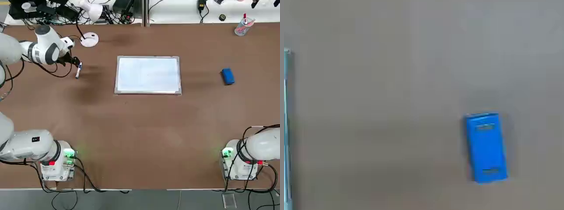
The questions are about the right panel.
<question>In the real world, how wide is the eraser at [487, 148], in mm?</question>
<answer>58mm</answer>
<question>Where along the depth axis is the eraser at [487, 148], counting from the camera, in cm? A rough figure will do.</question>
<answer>62cm</answer>
